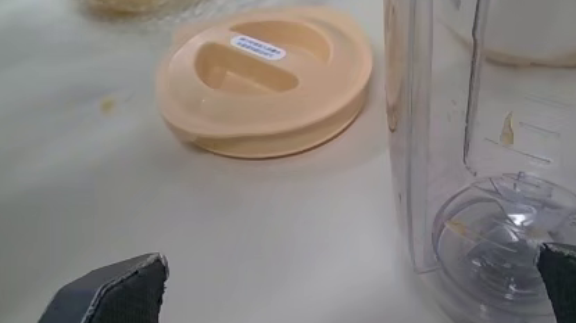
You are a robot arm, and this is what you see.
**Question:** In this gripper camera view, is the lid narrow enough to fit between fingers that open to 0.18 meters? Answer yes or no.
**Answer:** yes

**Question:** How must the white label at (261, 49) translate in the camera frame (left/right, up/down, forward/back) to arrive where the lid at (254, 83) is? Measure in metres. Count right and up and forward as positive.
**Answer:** [-0.005, -0.018, 0.007]

